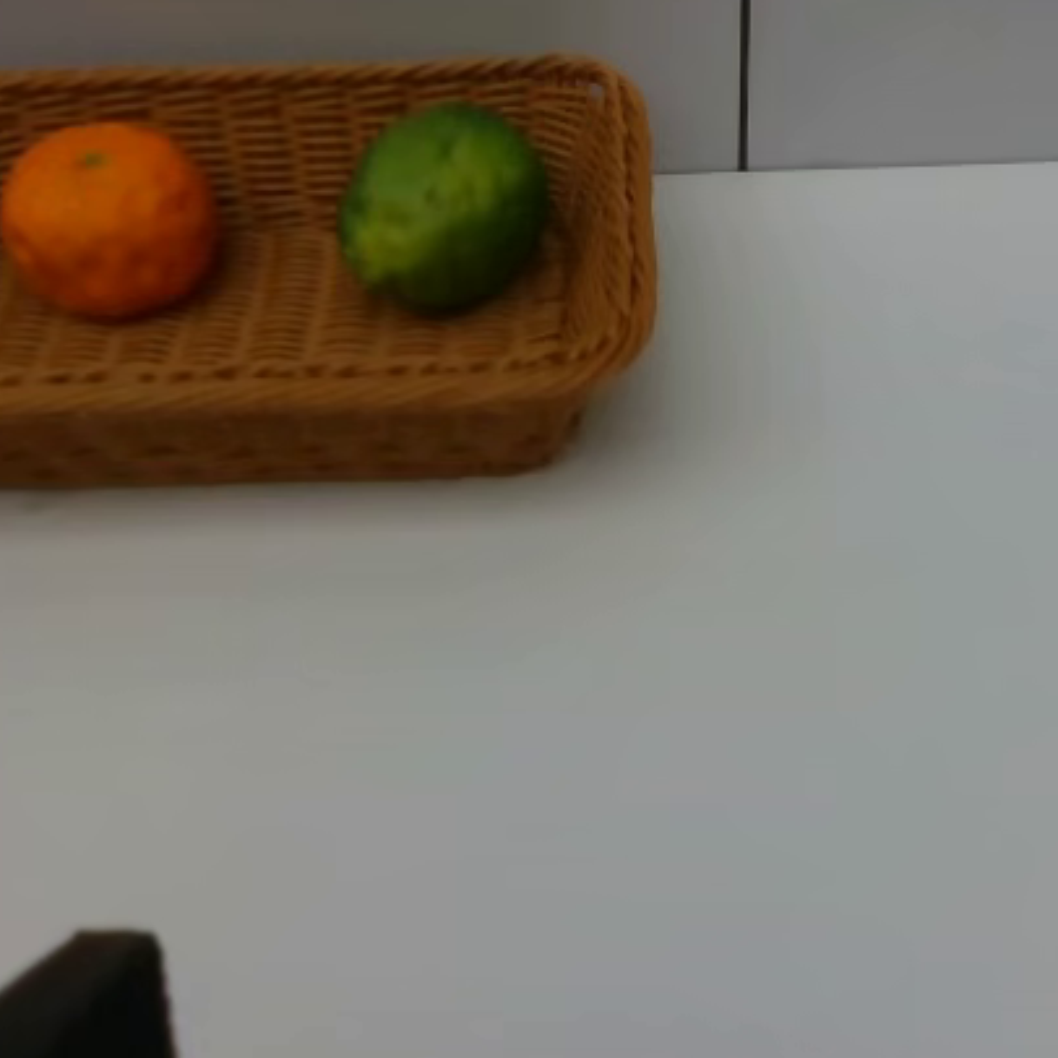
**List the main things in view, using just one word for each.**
Basket, mandarin, lime

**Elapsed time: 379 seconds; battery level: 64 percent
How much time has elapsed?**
379 seconds

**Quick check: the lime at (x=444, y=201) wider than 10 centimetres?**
No

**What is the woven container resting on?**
A white surface

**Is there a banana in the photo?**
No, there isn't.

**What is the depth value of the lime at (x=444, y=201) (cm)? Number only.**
55.9

